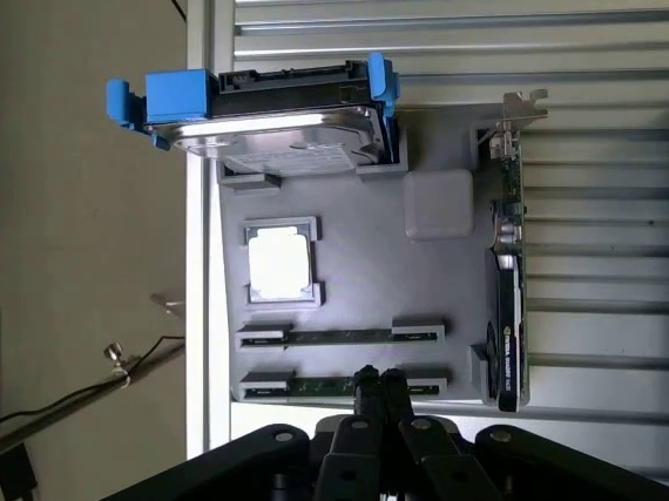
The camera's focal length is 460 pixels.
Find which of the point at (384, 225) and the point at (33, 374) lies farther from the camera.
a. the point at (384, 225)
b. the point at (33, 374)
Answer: b.
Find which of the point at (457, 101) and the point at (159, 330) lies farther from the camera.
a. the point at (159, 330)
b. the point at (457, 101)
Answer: a.
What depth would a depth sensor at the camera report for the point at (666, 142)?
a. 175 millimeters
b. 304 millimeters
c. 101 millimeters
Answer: b.
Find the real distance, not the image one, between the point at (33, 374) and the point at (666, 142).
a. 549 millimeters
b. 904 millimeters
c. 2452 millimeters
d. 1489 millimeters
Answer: d.
